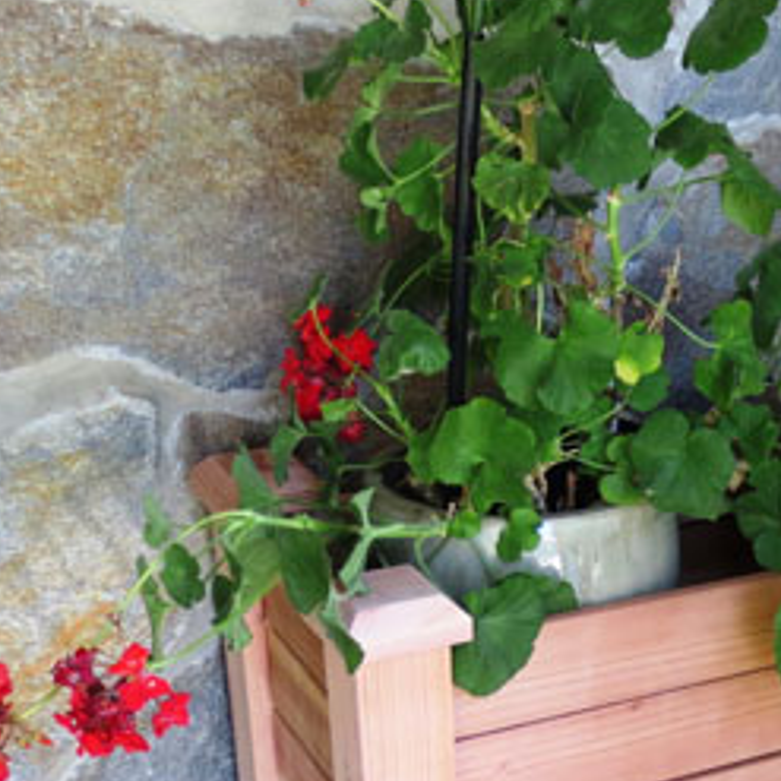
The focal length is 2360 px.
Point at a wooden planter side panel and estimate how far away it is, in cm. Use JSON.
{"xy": [709, 640], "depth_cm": 213.0}
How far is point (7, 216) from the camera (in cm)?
214.0
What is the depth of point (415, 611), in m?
1.93
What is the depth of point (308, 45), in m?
2.23
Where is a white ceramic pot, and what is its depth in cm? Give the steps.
Position in the image: (558, 551)
Edges: (384, 545), (678, 554)
Apparent size = √((678 − 384)² + (554 − 545)²) = 294 px
Actual size ≈ 26.1 cm
Depth = focal length × actual size ÷ apparent size = 2360 × 26.1 ÷ 294 = 209.5 cm
